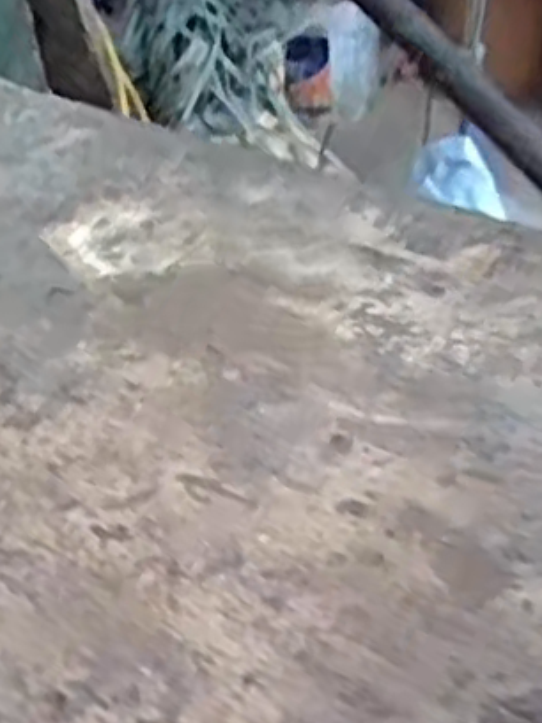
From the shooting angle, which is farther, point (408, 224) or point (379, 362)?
point (408, 224)

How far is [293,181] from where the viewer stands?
0.83 m

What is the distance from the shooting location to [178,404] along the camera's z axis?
66.9 centimetres

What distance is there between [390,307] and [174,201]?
205 mm

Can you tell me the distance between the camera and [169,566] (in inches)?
22.94

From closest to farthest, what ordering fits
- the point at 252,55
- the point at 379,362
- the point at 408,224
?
1. the point at 379,362
2. the point at 408,224
3. the point at 252,55

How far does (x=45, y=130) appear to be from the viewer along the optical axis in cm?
90.5

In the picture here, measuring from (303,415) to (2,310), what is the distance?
22.4 centimetres

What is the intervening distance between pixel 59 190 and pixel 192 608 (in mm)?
394

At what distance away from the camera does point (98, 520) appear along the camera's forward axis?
0.61m

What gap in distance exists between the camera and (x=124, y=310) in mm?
736

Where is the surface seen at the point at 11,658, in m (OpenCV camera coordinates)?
(-0.125, 0.145, 0.550)

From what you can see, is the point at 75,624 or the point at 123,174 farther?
the point at 123,174

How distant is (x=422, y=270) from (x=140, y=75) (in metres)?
0.96

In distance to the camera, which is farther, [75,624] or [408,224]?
[408,224]

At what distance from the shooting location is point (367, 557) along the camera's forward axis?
1.887ft

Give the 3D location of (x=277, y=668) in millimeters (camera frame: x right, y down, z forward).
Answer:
(3, 148, 531)

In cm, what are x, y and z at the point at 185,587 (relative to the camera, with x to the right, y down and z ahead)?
(-4.3, 11.6, 57.1)

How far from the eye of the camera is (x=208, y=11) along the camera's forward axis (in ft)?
5.03

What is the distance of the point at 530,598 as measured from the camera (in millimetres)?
546

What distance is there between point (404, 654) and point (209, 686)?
0.09m

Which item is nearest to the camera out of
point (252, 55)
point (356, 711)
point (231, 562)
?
point (356, 711)

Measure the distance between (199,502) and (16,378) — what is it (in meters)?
0.16
